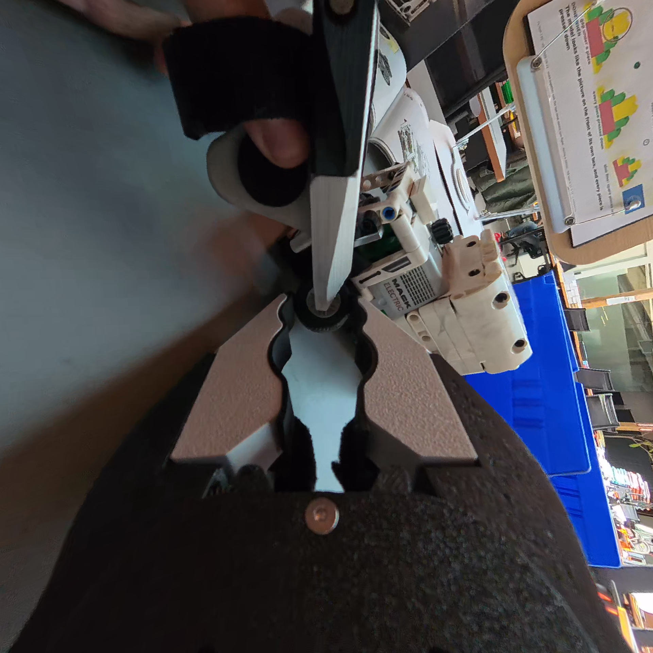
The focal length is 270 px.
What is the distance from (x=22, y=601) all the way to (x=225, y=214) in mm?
144

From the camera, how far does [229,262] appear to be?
0.13 metres

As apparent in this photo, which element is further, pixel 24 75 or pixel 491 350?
pixel 491 350

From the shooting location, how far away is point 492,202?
10.366 ft

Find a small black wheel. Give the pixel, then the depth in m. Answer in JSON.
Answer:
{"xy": [319, 319], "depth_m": 0.141}

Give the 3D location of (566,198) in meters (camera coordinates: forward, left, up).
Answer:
(0.356, -0.313, 0.167)

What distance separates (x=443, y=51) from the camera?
1.02 m

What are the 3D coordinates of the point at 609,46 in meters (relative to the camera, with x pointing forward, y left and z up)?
(0.319, -0.330, 0.326)

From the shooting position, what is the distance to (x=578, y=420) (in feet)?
0.77

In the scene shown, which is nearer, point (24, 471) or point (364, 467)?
point (24, 471)

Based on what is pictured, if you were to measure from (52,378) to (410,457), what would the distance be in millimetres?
103

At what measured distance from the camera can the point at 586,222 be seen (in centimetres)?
37.7

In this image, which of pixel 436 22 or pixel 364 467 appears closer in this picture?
pixel 364 467

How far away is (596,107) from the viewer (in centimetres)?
33.7

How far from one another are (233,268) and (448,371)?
0.10m

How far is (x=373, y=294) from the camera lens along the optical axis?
0.15 m

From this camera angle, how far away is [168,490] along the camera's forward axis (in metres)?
0.06
